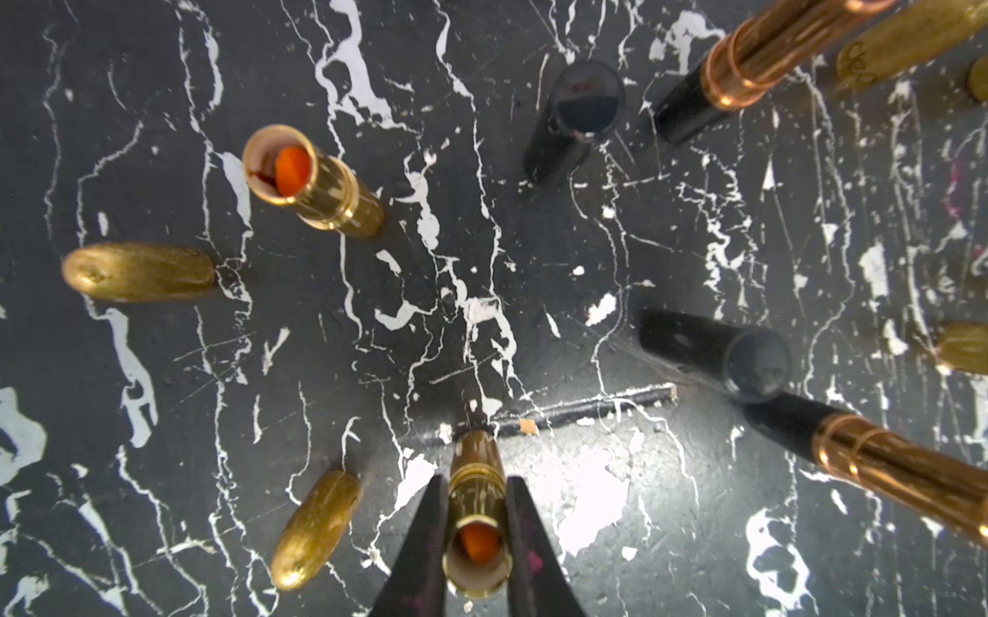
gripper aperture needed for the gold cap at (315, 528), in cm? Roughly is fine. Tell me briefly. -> For the gold cap at (315, 528), the width is 2 centimeters.
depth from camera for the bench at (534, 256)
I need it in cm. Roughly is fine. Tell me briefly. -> In this image, the depth of the bench at (534, 256) is roughly 14 centimeters.
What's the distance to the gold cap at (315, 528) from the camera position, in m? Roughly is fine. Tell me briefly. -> Seen from the camera, the gold cap at (315, 528) lies at a depth of 0.11 meters.
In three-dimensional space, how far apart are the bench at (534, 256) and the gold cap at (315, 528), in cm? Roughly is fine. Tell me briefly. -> The distance from the bench at (534, 256) to the gold cap at (315, 528) is 12 centimeters.
